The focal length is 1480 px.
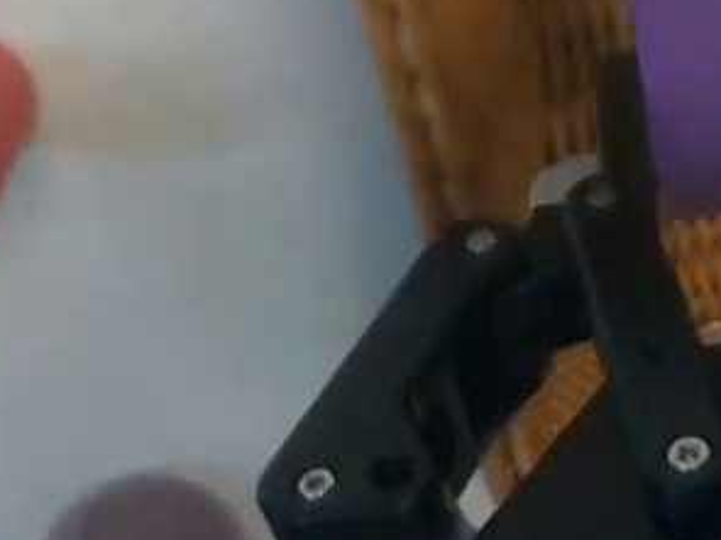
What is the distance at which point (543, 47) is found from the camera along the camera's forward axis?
356mm

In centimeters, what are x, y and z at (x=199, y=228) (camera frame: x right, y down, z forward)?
(-4.3, -1.1, 40.7)

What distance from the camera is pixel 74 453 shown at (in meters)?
0.458

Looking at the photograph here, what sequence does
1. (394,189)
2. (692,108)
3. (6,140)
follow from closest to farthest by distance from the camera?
(692,108), (6,140), (394,189)

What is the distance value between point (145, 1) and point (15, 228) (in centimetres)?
7.8

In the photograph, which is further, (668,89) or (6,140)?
(6,140)

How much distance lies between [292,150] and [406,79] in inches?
3.72

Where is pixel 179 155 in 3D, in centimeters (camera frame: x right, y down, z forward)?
(-4.6, -3.0, 39.4)

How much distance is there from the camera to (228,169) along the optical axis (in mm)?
396

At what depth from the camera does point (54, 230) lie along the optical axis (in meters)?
0.410

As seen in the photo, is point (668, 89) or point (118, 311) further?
point (118, 311)

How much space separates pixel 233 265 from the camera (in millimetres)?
414

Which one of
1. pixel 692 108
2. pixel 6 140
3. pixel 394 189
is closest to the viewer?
pixel 692 108

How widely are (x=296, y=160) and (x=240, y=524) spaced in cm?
13.6

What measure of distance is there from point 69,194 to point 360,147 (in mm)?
78

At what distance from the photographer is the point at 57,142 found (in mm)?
393

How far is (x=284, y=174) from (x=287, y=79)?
1.13 inches

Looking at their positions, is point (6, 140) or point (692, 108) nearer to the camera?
point (692, 108)

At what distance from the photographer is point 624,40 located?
35.3 centimetres

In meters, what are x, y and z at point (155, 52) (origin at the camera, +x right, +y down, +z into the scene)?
(-0.050, -0.053, 0.376)

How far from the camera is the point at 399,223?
40.3 centimetres

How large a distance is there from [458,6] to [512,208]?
0.055 m

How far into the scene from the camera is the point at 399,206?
40.0cm
